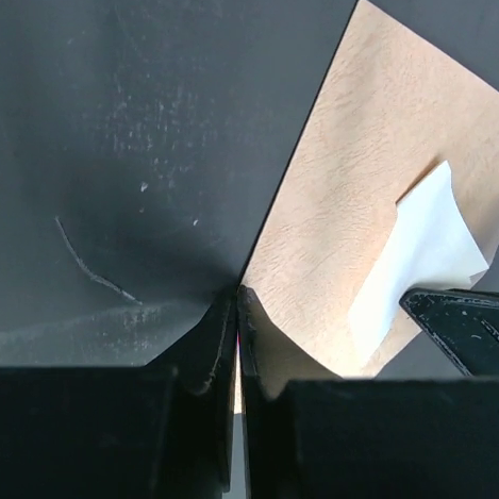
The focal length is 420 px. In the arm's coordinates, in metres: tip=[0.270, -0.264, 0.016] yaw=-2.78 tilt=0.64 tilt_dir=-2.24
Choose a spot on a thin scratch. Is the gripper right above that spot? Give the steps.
Thin scratch: pixel (86, 269)
Spot straight below the gripper: (233, 294)
Gap right in the image ≈ -0.047 m
Gap up in the image ≈ 0.028 m
Image right, in the arm's axes = (cos(yaw), sin(yaw)) = (cos(-2.78), sin(-2.78)) = (-0.935, -0.354)
Image up, in the arm's axes = (-sin(yaw), cos(yaw)) = (0.354, -0.935)
Move = gap right × image right + gap up × image up = -0.047 × (-0.935, -0.354) + 0.028 × (0.354, -0.935) = (0.054, -0.010) m
Target = tip + move = (0.270, -0.264) + (0.054, -0.010) = (0.324, -0.274) m
Length of the move = √(0.054² + (-0.010)²) = 0.055 m
Lined up (within 0.02 m)? 0.055 ≥ 0.02, so no
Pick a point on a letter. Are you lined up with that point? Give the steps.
Letter: pixel (415, 255)
Spot straight below the gripper: (233, 294)
Gap right in the image ≈ 0.100 m
Gap up in the image ≈ -0.018 m (as if seen from straight overhead; perspective puts the point's pixel above the landing spot)
Image right, in the arm's axes = (cos(yaw), sin(yaw)) = (cos(-2.78), sin(-2.78)) = (-0.935, -0.354)
Image up, in the arm's axes = (-sin(yaw), cos(yaw)) = (0.354, -0.935)
Move = gap right × image right + gap up × image up = 0.100 × (-0.935, -0.354) + (-0.018) × (0.354, -0.935) = (-0.100, -0.019) m
Target = tip + move = (0.270, -0.264) + (-0.100, -0.019) = (0.170, -0.283) m
Length of the move = √((-0.100)² + (-0.019)²) = 0.102 m
Lined up (within 0.02 m)? 0.102 ≥ 0.02, so no
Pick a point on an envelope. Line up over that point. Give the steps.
Envelope: pixel (367, 169)
Spot straight below the gripper: (233, 294)
Gap right in the image ≈ 0.058 m
Gap up in the image ≈ 0.036 m
Image right, in the arm's axes = (cos(yaw), sin(yaw)) = (cos(-2.78), sin(-2.78)) = (-0.935, -0.354)
Image up, in the arm's axes = (-sin(yaw), cos(yaw)) = (0.354, -0.935)
Move = gap right × image right + gap up × image up = 0.058 × (-0.935, -0.354) + 0.036 × (0.354, -0.935) = (-0.041, -0.054) m
Target = tip + move = (0.270, -0.264) + (-0.041, -0.054) = (0.229, -0.318) m
Length of the move = √((-0.041)² + (-0.054)²) = 0.068 m
Lined up to begin with (within 0.02 m)? 0.068 ≥ 0.02, so no
